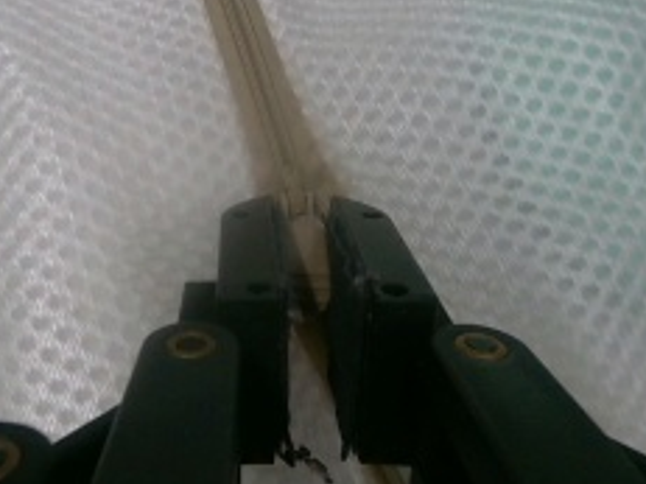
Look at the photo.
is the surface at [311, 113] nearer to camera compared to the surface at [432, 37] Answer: yes
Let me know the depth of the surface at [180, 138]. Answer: 11.0 centimetres
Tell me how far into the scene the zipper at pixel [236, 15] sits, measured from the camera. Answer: 12.8 centimetres
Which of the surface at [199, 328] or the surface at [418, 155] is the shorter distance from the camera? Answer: the surface at [199, 328]
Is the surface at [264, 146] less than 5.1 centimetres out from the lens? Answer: no
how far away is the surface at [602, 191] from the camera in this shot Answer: 12.7 centimetres
